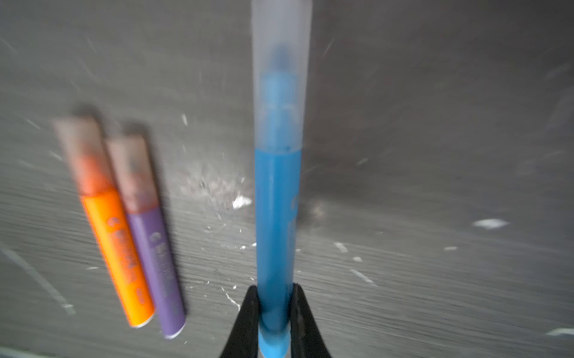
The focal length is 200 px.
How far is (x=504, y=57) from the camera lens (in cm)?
8.2

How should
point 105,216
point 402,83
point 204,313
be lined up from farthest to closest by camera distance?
point 204,313
point 105,216
point 402,83

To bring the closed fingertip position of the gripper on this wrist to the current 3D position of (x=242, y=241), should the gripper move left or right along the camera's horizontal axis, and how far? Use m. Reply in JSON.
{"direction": "left", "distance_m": 0.019}

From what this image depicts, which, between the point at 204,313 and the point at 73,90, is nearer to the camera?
the point at 73,90

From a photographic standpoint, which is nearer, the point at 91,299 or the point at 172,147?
the point at 172,147

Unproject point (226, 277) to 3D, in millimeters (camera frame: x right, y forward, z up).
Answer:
(-33, 136, -62)

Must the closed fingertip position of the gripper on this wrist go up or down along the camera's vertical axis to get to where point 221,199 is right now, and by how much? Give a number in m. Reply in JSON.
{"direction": "up", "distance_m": 0.040}

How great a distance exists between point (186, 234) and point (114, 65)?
9.0 centimetres

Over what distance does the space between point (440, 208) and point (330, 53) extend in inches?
3.72

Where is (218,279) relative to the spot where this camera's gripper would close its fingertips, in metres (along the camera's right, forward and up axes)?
(-0.037, 0.042, -0.013)

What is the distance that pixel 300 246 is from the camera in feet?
0.404

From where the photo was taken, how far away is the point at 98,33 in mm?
90

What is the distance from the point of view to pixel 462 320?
0.135 m

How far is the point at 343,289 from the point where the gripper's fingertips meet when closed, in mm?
63

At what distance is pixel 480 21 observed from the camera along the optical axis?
0.258 feet

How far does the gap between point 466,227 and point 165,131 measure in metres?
0.169

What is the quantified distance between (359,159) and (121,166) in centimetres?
11.7

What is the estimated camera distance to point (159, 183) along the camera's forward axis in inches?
4.48

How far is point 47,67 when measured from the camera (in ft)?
0.316

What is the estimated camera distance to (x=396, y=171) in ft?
0.335

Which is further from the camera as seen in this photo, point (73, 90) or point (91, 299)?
point (91, 299)

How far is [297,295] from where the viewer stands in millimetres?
78

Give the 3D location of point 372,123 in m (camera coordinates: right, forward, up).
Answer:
(0.046, 0.095, 0.025)

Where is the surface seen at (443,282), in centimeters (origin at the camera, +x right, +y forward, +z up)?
(10.5, 12.5, -5.9)

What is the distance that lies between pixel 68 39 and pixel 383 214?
0.571 feet

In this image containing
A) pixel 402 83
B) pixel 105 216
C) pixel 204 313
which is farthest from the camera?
pixel 204 313

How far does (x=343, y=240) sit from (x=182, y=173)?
0.325 feet
